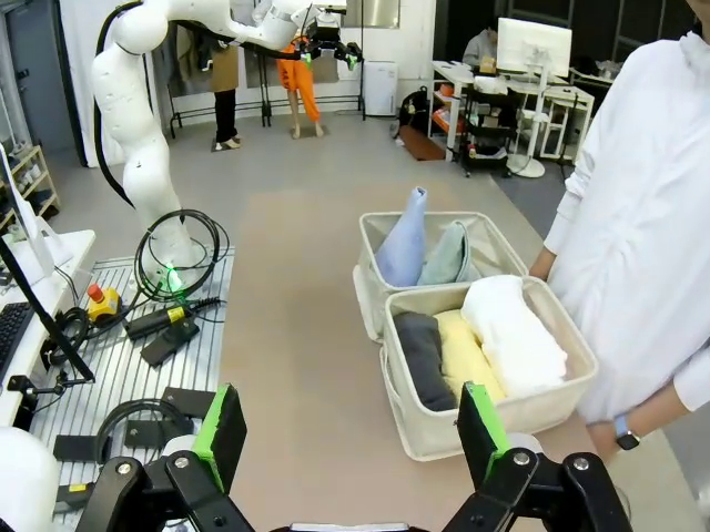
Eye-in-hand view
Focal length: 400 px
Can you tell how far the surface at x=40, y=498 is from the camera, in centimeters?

27.6 cm

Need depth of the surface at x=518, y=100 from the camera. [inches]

111.2 in

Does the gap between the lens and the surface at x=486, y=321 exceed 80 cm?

No

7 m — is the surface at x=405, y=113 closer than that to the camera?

Yes

